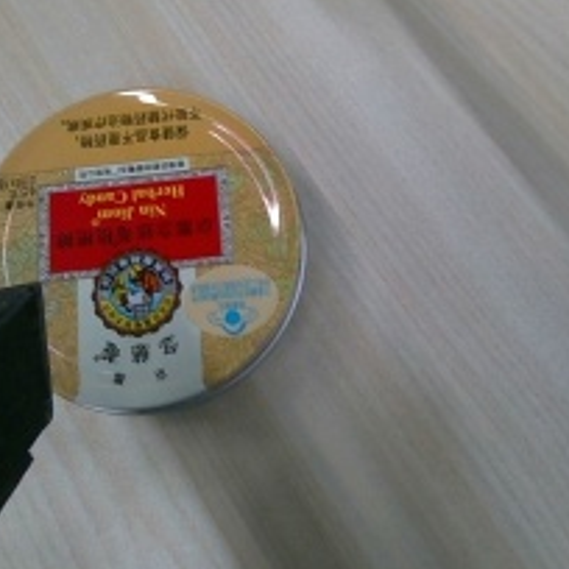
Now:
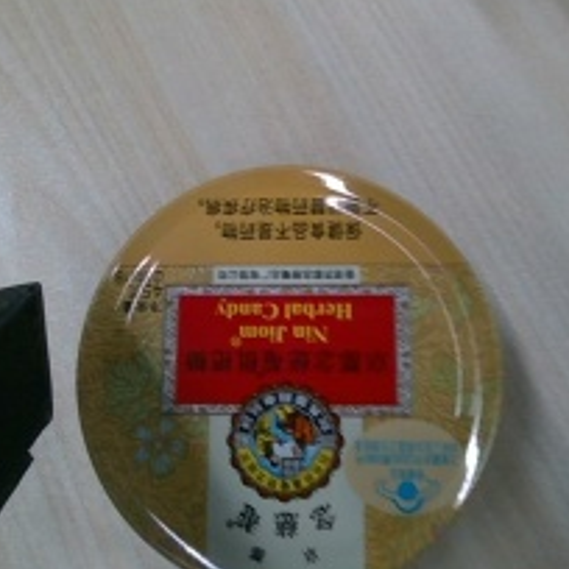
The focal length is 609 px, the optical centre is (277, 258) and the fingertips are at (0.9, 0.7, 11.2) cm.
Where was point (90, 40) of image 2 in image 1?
out of view
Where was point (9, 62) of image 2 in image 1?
out of view
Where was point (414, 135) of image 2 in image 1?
[247, 72]
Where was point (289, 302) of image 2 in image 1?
[135, 189]
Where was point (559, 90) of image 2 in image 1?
[361, 29]
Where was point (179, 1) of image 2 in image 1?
out of view
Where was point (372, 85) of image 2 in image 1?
[211, 37]
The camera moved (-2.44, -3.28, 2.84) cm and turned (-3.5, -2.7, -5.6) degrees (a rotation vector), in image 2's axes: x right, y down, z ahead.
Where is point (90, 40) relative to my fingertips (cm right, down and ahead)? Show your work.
In image 1: out of view, so can't triangulate
Estimated depth ≈ 13.7 cm
Right of the camera = (x - centre x) · depth / focal length = (90 - 277) · 13.7 / 609 = -4.2 cm
Down from the camera = (y - centre y) · depth / focal length = (40 - 258) · 13.7 / 609 = -4.9 cm
From the fingertips = (right, down, depth) - fingertips = (-4.2, -4.9, 13.7) - (0.9, 0.7, 11.2) = (-5.1, -5.6, 2.5) cm
Would the fingertips close on that exact spot? no
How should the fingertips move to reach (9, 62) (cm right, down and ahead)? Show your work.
In image 1: out of view, so can't triangulate
Estimated depth ≈ 13.7 cm
Right of the camera = (x - centre x) · depth / focal length = (9 - 277) · 13.7 / 609 = -6.0 cm
Down from the camera = (y - centre y) · depth / focal length = (62 - 258) · 13.7 / 609 = -4.4 cm
From the fingertips = (right, down, depth) - fingertips = (-6.0, -4.4, 13.7) - (0.9, 0.7, 11.2) = (-6.9, -5.1, 2.5) cm
Would the fingertips close on that exact spot? no
